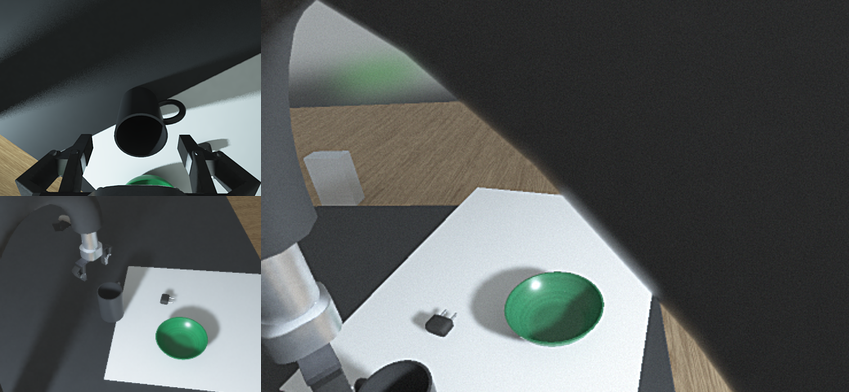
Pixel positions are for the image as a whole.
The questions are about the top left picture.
What's the spatial distance between the spot at pixel (x=107, y=21) and the mug at (x=143, y=128)?
19.1 centimeters
Is the mug at (x=143, y=128) less than 50 centimeters from the camera? (Y/N)
Y
From where this photo was taken, how far away is the spot at pixel (x=13, y=81)?
28.6 centimeters
At what distance from the camera does the spot at pixel (x=259, y=77) appear?
26.5 centimeters
Quick one: the spot at pixel (x=217, y=97) nearer the lens than the spot at pixel (x=29, y=166)? (Y/N)
Y
